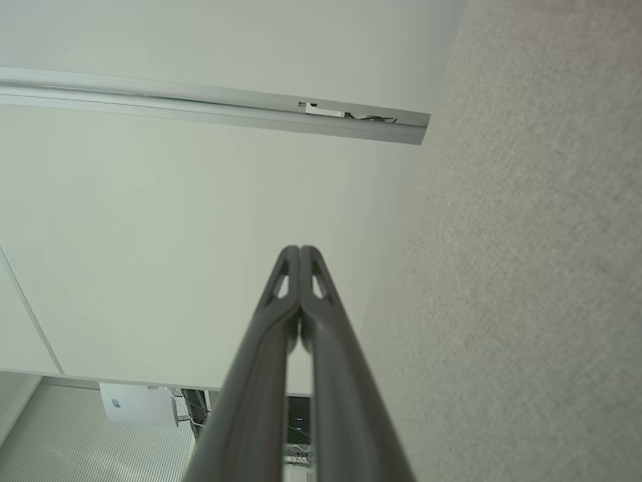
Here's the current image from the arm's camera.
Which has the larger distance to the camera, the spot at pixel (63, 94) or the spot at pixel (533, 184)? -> spot at pixel (63, 94)
